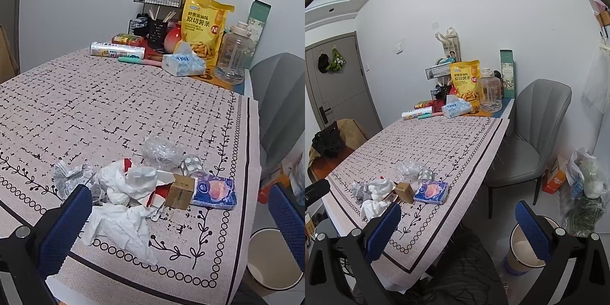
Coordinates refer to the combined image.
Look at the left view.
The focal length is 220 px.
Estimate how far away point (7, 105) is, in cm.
40.1
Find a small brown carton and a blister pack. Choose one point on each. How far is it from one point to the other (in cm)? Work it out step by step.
Small brown carton: at (180, 190), depth ≈ 28.8 cm
Blister pack: at (192, 164), depth ≈ 35.9 cm
Difference in the image plane ≈ 3.2 cm
Depth difference = 35.9 − 28.8 = 7.1 cm
Straight-line distance = √(difference in the image plane² + depth difference²) = √(3.2² + 7.1²) = 7.8 cm
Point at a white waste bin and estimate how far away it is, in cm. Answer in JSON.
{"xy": [274, 258], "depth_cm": 68.7}
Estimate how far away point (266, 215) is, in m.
1.23
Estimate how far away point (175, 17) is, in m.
0.99
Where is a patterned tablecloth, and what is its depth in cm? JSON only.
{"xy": [108, 109], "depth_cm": 48.2}
